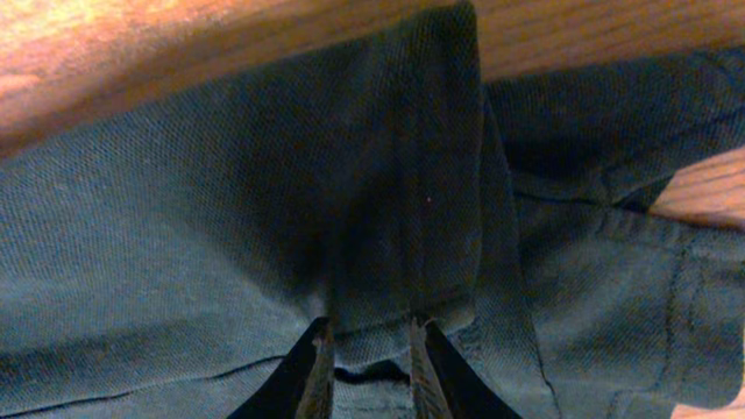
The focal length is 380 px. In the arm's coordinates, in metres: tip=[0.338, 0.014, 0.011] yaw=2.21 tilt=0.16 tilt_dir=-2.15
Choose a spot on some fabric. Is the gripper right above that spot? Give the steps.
Fabric: pixel (355, 187)
Where the gripper would land: (369, 337)
Offset right in the image ≈ -0.004 m
Offset up in the image ≈ 0.038 m
Image right, in the arm's axes = (cos(yaw), sin(yaw)) = (cos(2.21), sin(2.21)) = (-0.597, 0.803)
Image up, in the arm's axes = (-sin(yaw), cos(yaw)) = (-0.803, -0.597)
Move = offset right × image right + offset up × image up = -0.004 × (-0.597, 0.803) + 0.038 × (-0.803, -0.597) = (-0.028, -0.026) m
Goal = tip + move = (0.338, 0.014) + (-0.028, -0.026) = (0.310, -0.012) m
Distance to move = √((-0.028)² + (-0.026)²) = 0.038 m
Lined up (within 0.02 m)? 0.038 ≥ 0.02, so no
